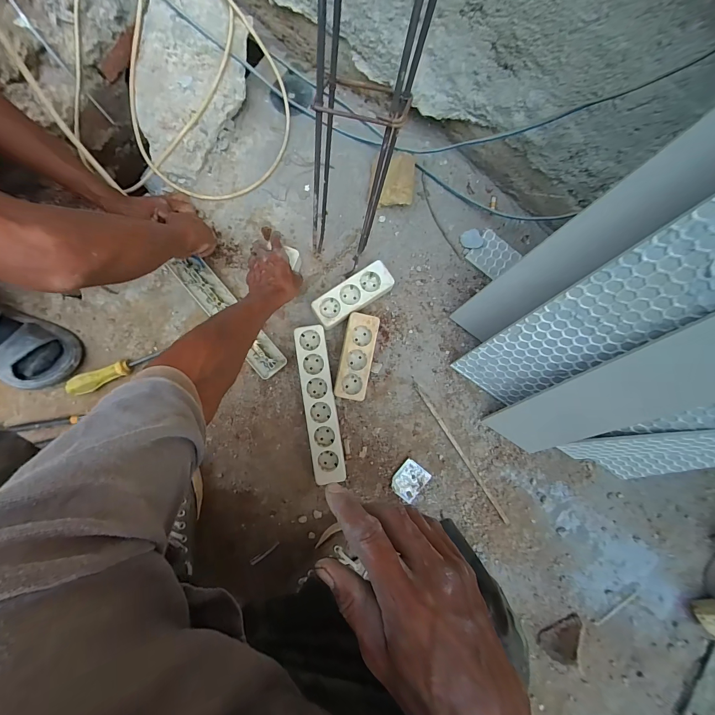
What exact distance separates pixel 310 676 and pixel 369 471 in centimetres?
35.4

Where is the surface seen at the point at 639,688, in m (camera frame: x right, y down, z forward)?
(0.564, 0.662, 0.657)

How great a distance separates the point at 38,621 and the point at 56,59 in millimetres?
1051

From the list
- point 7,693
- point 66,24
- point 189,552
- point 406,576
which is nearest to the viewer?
point 7,693

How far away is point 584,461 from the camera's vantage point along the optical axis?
65.1cm

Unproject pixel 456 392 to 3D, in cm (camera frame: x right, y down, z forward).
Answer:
(19.5, 6.9, 64.7)

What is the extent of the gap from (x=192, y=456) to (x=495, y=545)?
0.633 meters

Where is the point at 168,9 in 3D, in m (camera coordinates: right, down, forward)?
(-0.359, -0.660, 0.622)

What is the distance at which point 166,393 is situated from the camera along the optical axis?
25.3 centimetres

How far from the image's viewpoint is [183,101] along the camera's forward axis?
0.605m

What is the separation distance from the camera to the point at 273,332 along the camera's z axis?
63.2 centimetres

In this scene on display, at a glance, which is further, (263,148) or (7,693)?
(263,148)

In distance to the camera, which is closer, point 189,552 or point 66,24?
point 189,552

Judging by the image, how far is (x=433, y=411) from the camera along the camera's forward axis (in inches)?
25.03

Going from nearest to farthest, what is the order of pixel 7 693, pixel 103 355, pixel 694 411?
pixel 7 693, pixel 694 411, pixel 103 355

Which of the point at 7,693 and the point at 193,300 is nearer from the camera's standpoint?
the point at 7,693

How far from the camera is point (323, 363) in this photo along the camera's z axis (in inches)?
23.81

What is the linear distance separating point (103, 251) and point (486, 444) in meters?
0.653

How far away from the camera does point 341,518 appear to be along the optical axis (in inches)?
8.11

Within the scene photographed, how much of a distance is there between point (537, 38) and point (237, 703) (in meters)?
0.729

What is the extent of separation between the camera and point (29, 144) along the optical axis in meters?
0.485

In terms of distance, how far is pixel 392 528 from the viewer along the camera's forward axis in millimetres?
211

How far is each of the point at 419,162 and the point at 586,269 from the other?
1.384 ft
